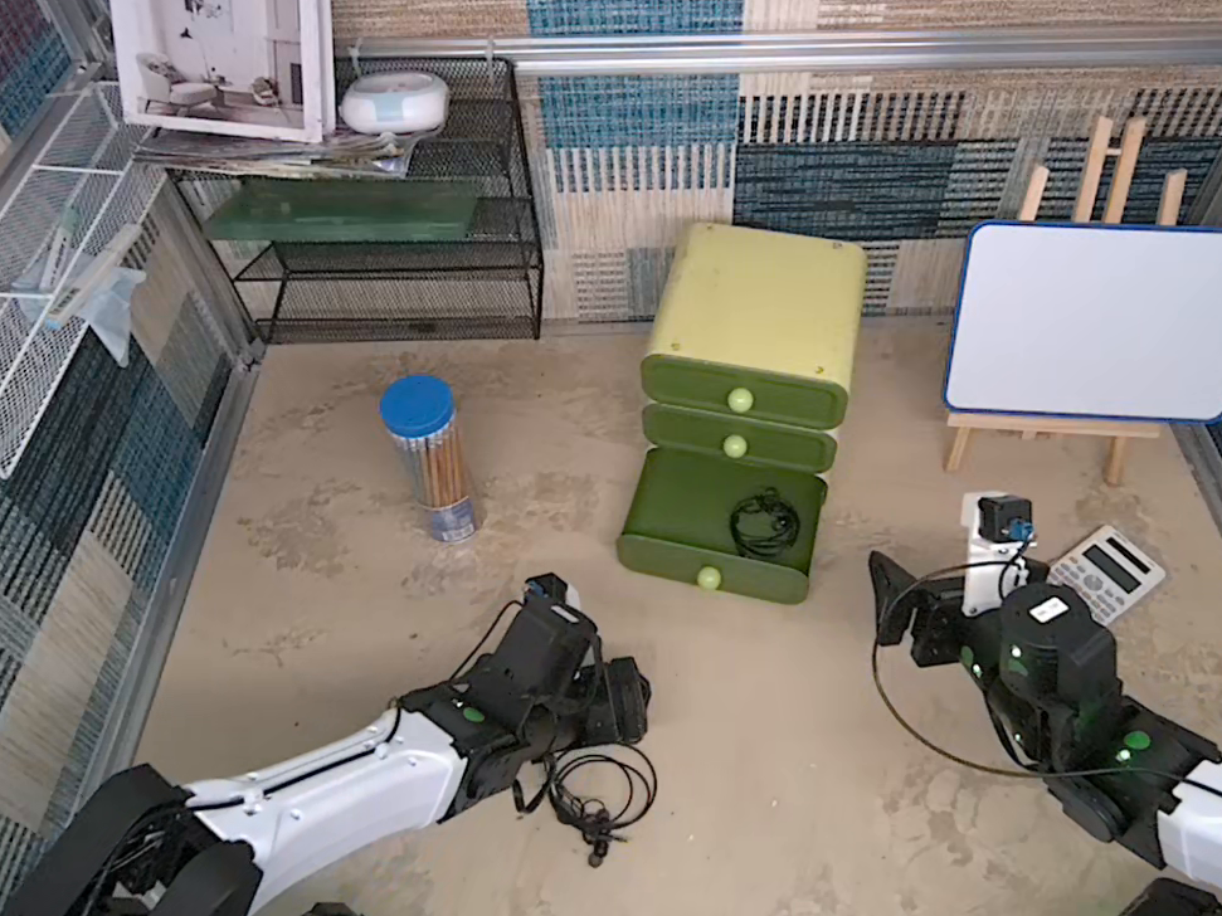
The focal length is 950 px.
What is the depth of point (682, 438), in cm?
97.0
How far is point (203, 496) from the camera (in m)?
1.132
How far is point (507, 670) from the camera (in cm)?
69.3
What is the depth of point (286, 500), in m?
1.077
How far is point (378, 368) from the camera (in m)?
1.199
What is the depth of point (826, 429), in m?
0.933
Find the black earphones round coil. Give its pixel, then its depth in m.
(762, 522), 1.033 m
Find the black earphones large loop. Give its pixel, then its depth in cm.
(736, 513), 103.5 cm
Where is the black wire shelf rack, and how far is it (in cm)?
(446, 248), 116.8 cm
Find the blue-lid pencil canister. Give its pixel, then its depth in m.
(418, 412), 0.887 m
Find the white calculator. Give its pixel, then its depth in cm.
(1113, 576), 98.3 cm
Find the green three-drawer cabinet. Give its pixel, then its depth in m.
(746, 368), 0.889 m
